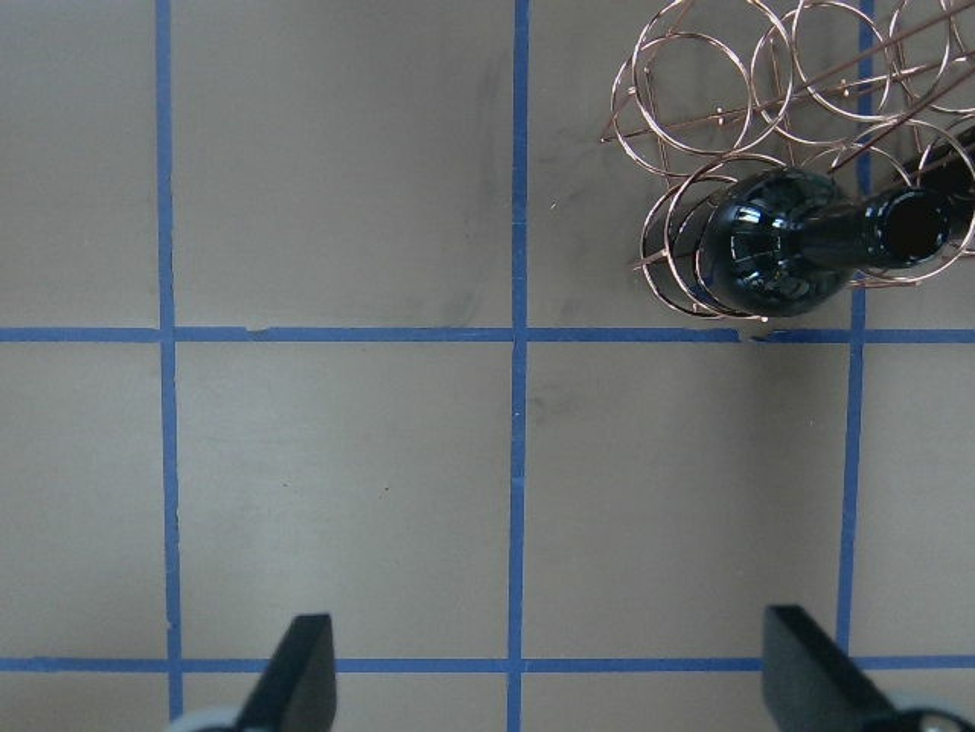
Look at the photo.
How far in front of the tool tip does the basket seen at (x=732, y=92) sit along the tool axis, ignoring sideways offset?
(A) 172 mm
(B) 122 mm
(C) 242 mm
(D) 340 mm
D
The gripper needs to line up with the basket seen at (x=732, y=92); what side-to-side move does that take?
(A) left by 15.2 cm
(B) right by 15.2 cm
B
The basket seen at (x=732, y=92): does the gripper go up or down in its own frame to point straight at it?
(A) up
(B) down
A
